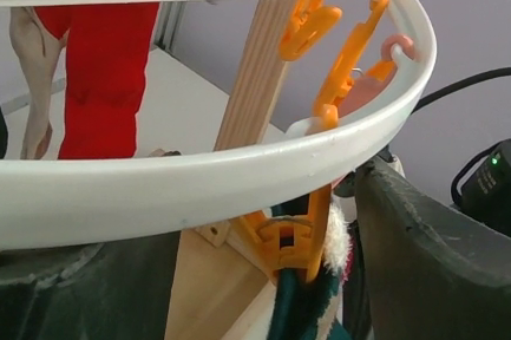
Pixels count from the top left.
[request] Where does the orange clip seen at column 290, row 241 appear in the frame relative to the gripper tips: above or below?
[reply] below
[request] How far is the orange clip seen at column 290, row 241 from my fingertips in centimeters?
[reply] 2.4
